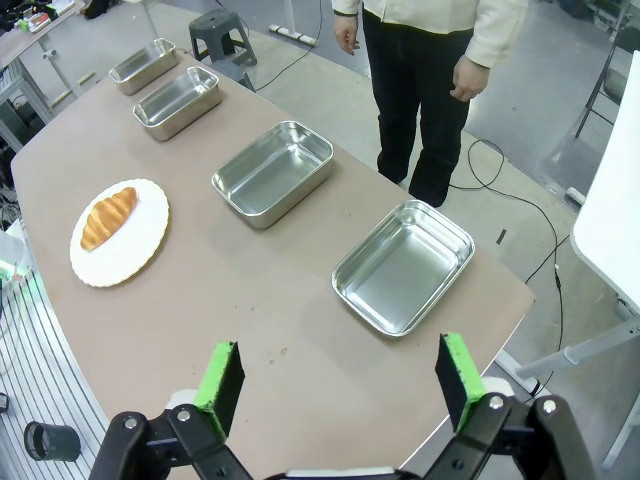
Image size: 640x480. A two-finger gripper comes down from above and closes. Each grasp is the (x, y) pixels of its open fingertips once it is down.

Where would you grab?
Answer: [[427, 292], [444, 305]]

